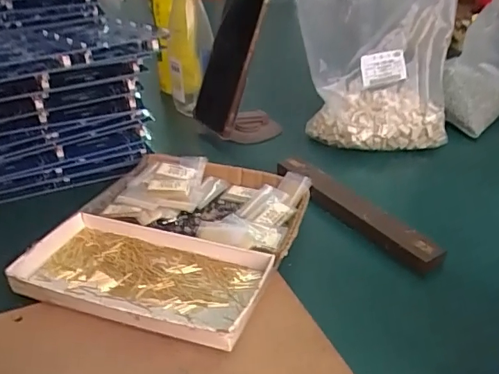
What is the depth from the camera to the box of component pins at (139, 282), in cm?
42.1
